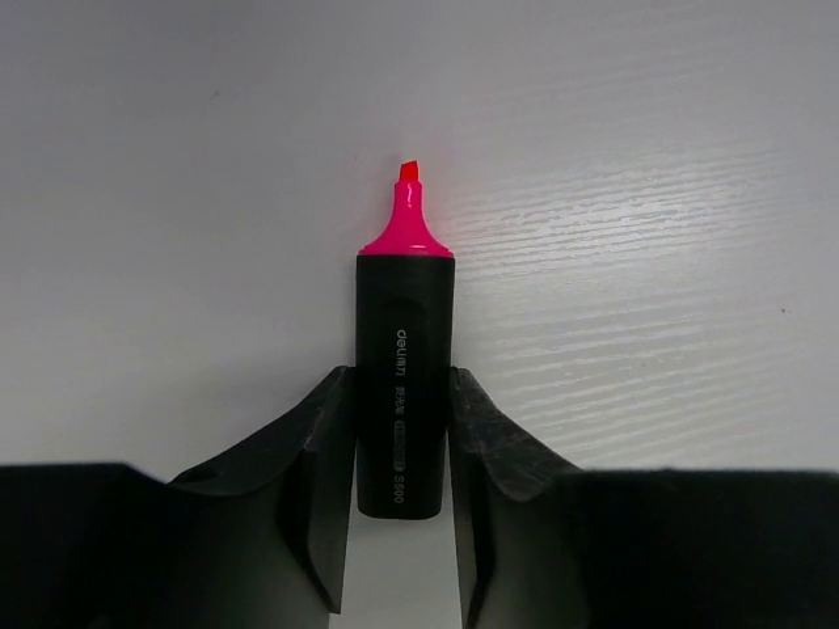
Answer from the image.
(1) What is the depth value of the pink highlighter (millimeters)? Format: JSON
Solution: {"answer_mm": 138}
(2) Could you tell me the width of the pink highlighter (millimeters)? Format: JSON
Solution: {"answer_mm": 27}
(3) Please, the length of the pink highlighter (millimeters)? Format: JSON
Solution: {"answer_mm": 98}
